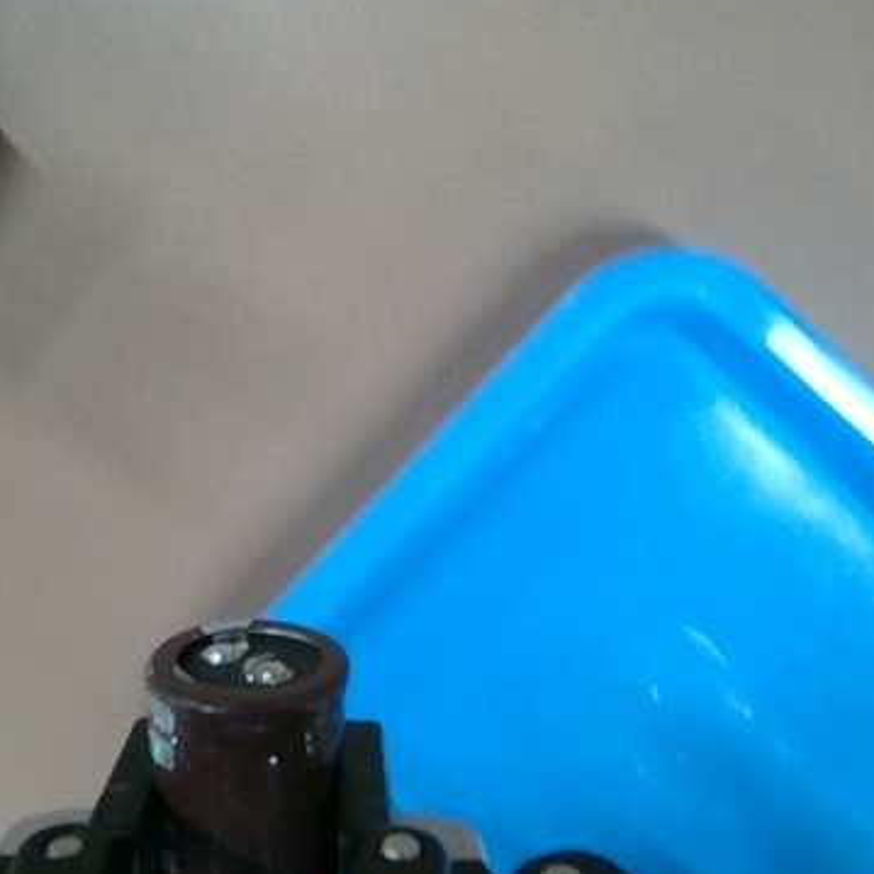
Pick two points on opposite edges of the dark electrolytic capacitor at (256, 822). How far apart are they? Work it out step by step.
Real span ≈ 2.3 cm
Edges: (171, 822), (334, 822)
Apparent span = 334 - 171 = 163 px
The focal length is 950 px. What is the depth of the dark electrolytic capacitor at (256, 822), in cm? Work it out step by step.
Depth = focal length · real span / apparent span = 950 · 2.3 / 163 = 13.4 cm
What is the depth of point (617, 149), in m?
0.29
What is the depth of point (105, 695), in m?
0.36
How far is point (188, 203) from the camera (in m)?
0.31
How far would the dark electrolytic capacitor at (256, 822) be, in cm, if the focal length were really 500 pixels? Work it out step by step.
Depth = focal length · real span / apparent span = 500 · 2.3 / 163 = 7.1 cm
